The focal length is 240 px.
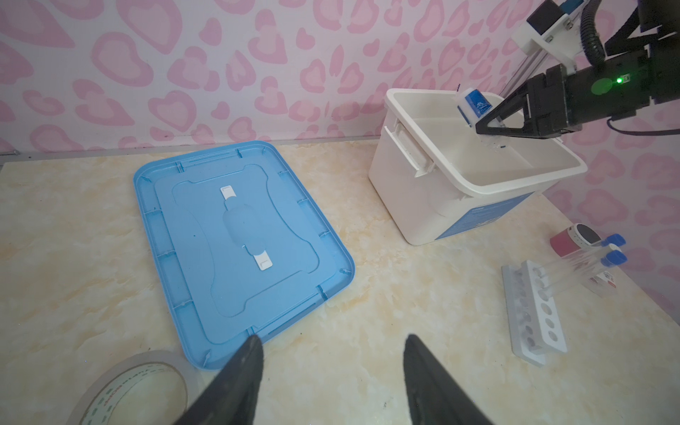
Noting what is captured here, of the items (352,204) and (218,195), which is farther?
(352,204)

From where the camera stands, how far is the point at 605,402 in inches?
14.12

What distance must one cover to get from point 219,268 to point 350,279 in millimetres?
192

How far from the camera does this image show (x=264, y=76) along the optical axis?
0.451 metres

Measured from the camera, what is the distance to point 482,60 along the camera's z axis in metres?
0.624

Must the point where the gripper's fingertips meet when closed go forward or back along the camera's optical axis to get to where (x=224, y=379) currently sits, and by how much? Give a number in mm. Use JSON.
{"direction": "back", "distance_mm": 24}

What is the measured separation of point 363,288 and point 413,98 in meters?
0.331

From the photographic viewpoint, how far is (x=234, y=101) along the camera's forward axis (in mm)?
463

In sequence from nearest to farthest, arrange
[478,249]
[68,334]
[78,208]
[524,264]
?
[68,334]
[78,208]
[524,264]
[478,249]

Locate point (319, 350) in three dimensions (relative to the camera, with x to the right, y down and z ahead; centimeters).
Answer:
(-1.5, 16.9, 31.0)

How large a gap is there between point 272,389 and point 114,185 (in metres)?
0.376

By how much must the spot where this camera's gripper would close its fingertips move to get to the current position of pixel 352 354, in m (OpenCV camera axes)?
(0.029, 0.126, 0.222)

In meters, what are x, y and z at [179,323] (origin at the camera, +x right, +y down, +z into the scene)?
(-0.182, 0.125, 0.285)

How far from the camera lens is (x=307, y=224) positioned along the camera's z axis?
16.29 inches

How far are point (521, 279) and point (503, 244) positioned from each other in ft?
0.321

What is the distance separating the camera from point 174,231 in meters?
0.352

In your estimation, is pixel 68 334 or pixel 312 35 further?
pixel 312 35

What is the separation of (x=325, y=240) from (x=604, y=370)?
0.500m

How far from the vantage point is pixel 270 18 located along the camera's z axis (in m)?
0.391

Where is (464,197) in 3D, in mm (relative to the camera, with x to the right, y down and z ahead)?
(180, -18, 319)

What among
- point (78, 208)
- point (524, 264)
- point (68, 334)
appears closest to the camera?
point (68, 334)

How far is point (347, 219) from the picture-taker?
0.450 meters

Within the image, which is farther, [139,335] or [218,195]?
[218,195]

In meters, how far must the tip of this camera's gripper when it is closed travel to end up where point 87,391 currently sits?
0.259

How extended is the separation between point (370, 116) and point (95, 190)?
22.39 inches

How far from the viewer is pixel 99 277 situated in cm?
30.1

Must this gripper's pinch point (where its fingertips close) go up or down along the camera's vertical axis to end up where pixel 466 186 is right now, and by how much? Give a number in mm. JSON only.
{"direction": "up", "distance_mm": 81}
